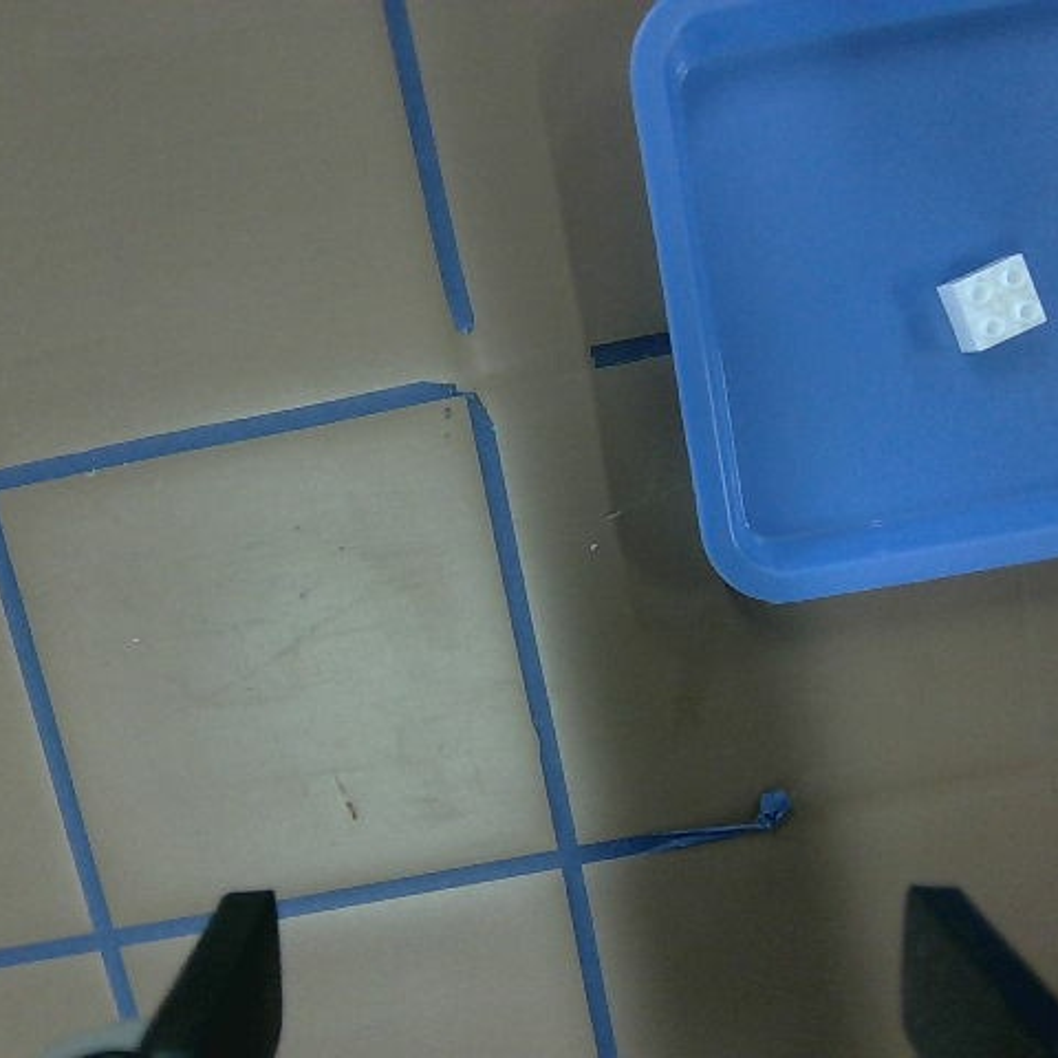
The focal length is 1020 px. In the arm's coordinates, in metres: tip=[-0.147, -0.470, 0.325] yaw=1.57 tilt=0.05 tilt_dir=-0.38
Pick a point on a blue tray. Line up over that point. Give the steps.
Blue tray: pixel (851, 153)
Where the gripper would land: (557, 546)
Error right in the picture ≈ 0.131 m
Error up in the picture ≈ 0.178 m
Picture right, in the arm's axes = (cos(yaw), sin(yaw)) = (cos(1.57), sin(1.57)) = (0.001, 1.000)
Picture up, in the arm's axes = (-sin(yaw), cos(yaw)) = (-1.000, 0.001)
Move = error right * picture right + error up * picture up = 0.131 * (0.001, 1.000) + 0.178 * (-1.000, 0.001) = (-0.178, 0.131) m
Target = tip + move = (-0.147, -0.470) + (-0.178, 0.131) = (-0.325, -0.339) m
Length of the move = sqrt((-0.178)^2 + 0.131^2) = 0.221 m
Lined up to begin with (within 0.02 m)? 0.221 >= 0.02, so no
